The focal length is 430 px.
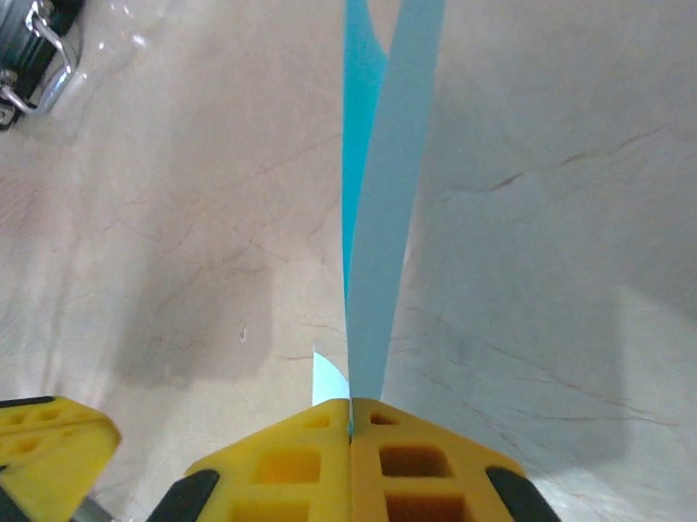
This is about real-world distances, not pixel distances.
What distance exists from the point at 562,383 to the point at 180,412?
23.5 centimetres

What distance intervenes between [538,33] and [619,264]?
0.271ft

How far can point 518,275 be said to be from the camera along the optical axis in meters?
0.150

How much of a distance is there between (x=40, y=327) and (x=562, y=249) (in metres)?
0.486

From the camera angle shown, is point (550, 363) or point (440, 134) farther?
point (440, 134)

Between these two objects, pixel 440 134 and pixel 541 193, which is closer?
pixel 541 193

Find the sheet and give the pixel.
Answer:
[388,218]

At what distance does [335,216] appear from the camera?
19.9 cm

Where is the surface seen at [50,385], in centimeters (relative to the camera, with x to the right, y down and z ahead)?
(-28.9, 12.1, 41.8)

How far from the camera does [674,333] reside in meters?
0.124

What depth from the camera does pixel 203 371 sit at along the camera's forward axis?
10.37 inches

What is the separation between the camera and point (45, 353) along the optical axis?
0.425 m

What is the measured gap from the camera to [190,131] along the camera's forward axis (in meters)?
0.270

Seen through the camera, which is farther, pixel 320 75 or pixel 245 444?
pixel 320 75

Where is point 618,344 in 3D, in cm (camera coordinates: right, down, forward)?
(8.6, 2.5, 13.2)

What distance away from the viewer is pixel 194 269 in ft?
0.879

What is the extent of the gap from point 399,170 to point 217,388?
0.172 m

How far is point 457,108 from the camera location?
163 millimetres
